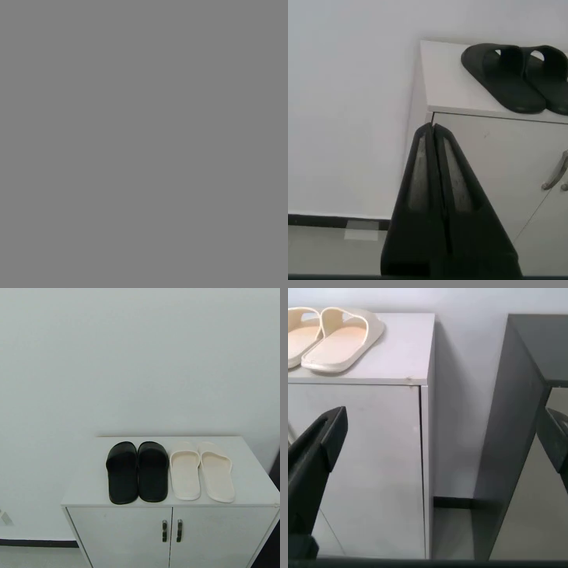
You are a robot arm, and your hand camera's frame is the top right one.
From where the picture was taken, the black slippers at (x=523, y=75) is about 0.369 m away.
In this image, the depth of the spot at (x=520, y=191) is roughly 0.400 m.
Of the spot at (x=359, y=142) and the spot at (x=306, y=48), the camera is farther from the spot at (x=359, y=142).
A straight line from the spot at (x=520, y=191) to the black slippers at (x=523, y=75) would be 0.171 m long.
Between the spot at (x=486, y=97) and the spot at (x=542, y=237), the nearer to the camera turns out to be the spot at (x=486, y=97).
